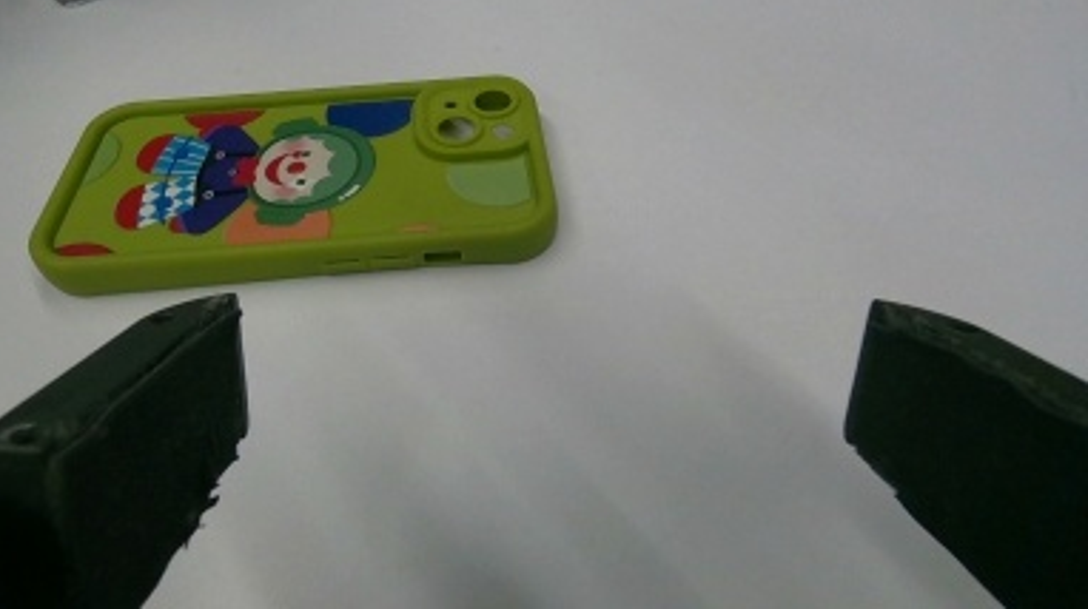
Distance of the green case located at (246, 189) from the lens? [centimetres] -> 18.9 cm, roughly.
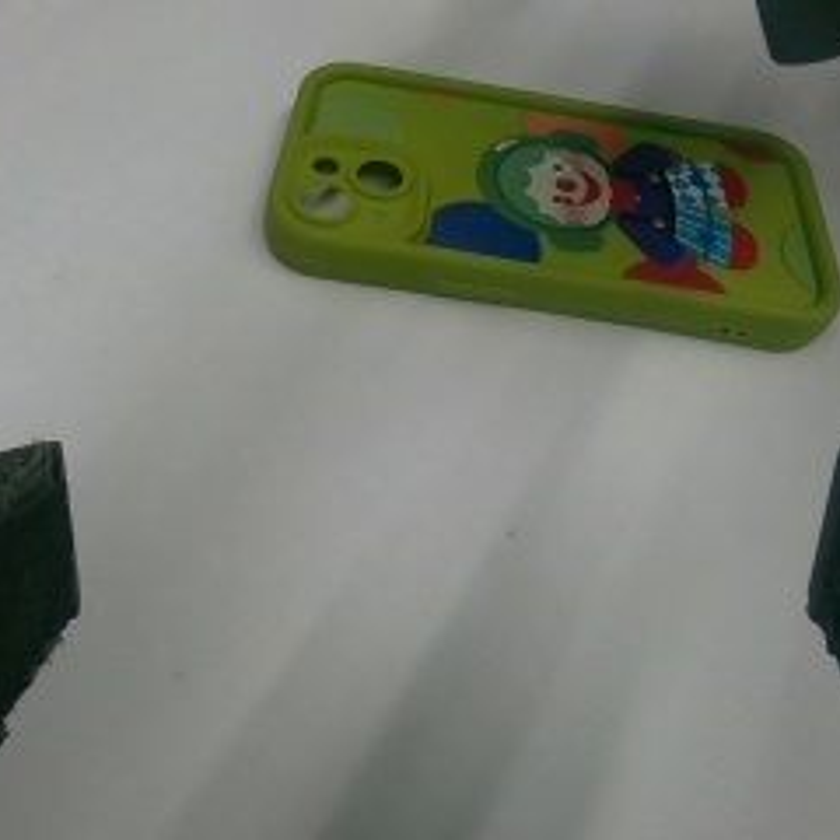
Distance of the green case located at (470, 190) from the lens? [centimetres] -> 20.3 cm, roughly.
